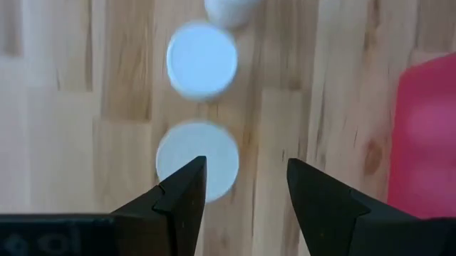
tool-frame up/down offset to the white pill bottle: 7.7 centimetres up.
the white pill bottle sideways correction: 1.0 centimetres left.
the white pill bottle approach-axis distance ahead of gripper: 7.5 centimetres.
